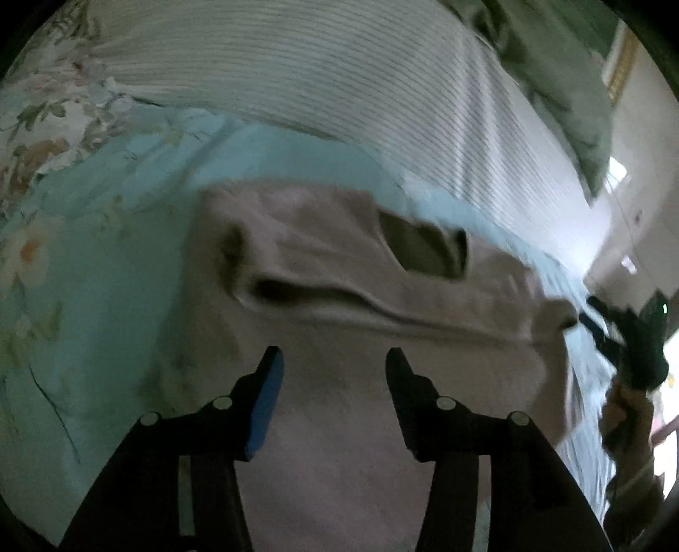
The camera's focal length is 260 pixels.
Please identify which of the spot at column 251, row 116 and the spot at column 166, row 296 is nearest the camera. The spot at column 166, row 296
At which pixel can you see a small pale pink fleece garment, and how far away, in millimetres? column 339, row 306, 206mm
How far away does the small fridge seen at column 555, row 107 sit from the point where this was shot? I'd need a view that shows the small fridge, and this one doesn't.
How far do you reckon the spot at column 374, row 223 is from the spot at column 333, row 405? 189mm
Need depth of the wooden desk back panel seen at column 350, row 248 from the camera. This image doesn't seem to have a wooden desk back panel in it.
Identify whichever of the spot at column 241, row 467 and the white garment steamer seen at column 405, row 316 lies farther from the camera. I don't see a white garment steamer.
